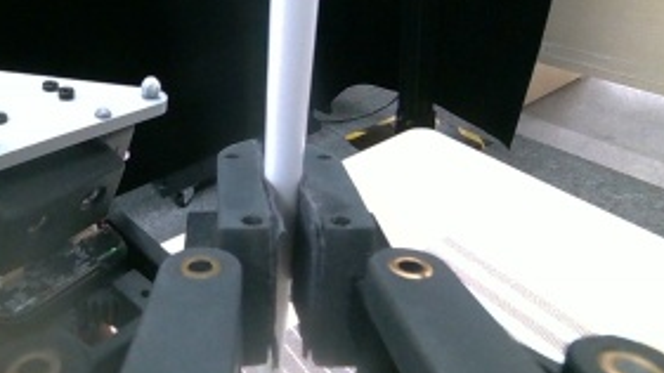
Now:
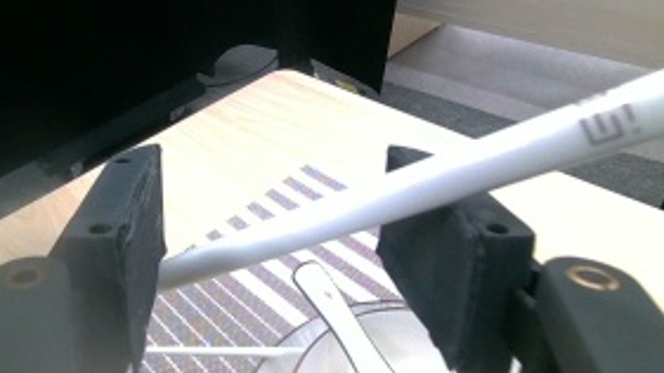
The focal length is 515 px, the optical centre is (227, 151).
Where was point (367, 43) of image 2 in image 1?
[500, 94]
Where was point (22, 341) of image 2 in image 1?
on the gripper
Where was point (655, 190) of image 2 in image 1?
out of view
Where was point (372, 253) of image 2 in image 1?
hidden
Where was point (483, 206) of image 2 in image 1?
on the gripper
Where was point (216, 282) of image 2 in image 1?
hidden
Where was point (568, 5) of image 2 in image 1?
out of view
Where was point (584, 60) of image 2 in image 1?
out of view
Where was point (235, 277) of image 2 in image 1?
hidden
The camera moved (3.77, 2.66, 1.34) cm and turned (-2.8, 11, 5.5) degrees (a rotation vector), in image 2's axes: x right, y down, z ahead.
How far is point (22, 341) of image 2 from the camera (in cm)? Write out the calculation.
Same point in image 1: it moves with the camera, so can't triangulate
Estimated depth: about 5.6 cm
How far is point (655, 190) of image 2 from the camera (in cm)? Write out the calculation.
Same point in image 1: out of view, so can't triangulate
Estimated depth: about 127.6 cm
